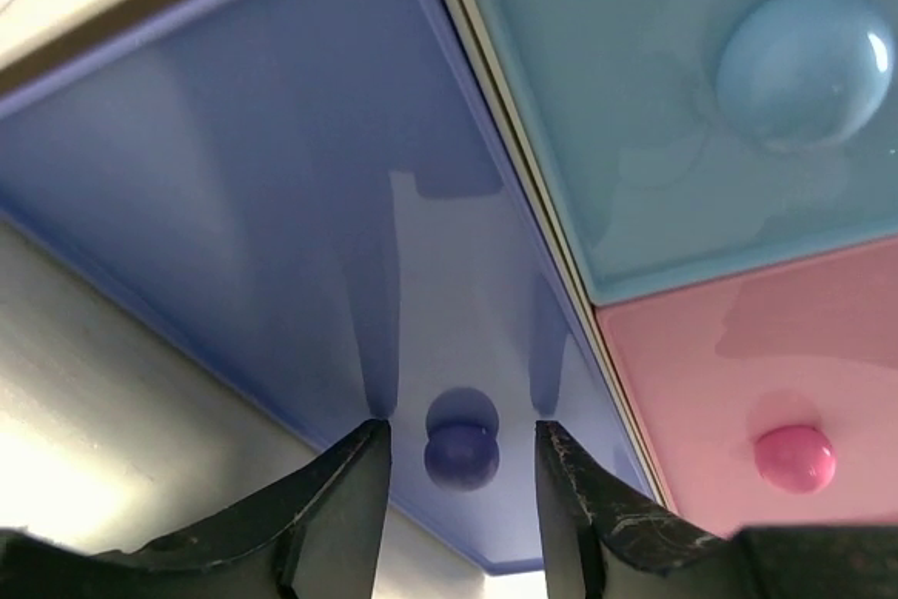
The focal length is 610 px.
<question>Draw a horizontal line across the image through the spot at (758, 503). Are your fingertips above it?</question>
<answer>yes</answer>
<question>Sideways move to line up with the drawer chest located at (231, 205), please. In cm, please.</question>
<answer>3.4 centimetres left</answer>
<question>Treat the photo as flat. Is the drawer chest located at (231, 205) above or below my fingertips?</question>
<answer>above</answer>
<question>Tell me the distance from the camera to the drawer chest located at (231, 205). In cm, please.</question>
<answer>9.6 centimetres</answer>
